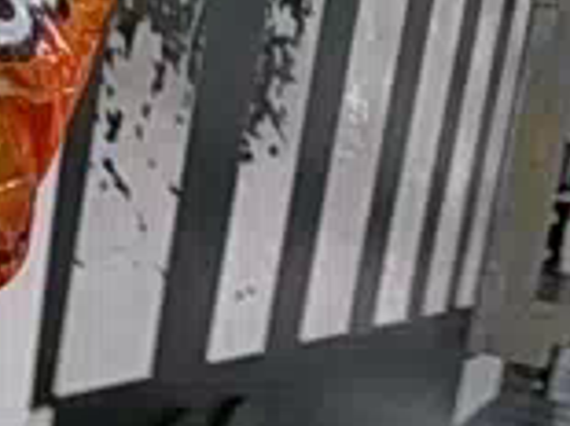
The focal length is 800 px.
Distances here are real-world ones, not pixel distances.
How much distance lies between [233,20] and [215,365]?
103.3 cm

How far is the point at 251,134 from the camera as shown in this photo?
7.998ft

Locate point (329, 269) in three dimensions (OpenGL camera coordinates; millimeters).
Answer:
(160, -228, -3239)

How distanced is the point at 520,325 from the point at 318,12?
4258 millimetres

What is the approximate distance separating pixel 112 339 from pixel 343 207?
152.8 cm

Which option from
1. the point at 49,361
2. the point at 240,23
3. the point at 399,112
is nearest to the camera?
the point at 49,361

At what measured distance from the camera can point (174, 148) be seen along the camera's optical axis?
6.728ft

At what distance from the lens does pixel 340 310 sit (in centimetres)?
344.7

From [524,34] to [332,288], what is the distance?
11.423ft

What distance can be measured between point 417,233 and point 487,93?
4.465ft

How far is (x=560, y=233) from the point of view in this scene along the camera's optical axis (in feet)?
28.073

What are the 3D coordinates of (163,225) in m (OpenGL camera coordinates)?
(-0.319, -0.033, -2.057)

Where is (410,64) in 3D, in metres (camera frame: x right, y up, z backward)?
(0.532, 0.659, -3.743)

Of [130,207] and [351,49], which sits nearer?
[130,207]

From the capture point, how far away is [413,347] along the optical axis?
4.735 m

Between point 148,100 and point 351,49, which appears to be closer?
point 148,100

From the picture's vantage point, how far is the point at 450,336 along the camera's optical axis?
5.605 m

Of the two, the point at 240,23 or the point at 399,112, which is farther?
the point at 399,112

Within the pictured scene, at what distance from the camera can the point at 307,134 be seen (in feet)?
9.286

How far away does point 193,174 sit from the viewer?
215.2 cm

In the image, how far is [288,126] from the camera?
8.760 ft

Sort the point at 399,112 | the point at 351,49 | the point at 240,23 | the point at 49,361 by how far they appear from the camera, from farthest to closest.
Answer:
the point at 399,112
the point at 351,49
the point at 240,23
the point at 49,361

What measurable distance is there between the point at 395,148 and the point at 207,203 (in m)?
1.682
